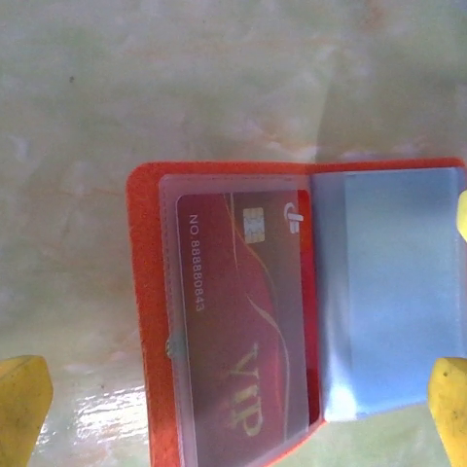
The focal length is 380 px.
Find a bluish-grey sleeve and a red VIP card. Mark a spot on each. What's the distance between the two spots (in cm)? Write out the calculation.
Bluish-grey sleeve: at (394, 293), depth ≈ 15.3 cm
Red VIP card: at (235, 326), depth ≈ 11.7 cm
Offset in the image plane ≈ 6.4 cm
Depth offset = 15.3 - 11.7 = 3.6 cm
Total distance = sqrt(offset in the image plane^2 + depth offset^2) = sqrt(6.4^2 + 3.6^2) = 7.3 cm
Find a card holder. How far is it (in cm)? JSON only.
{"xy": [144, 322], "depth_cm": 10.2}
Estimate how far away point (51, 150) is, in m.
0.13
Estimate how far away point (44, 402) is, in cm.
9.0
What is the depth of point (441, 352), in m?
0.16
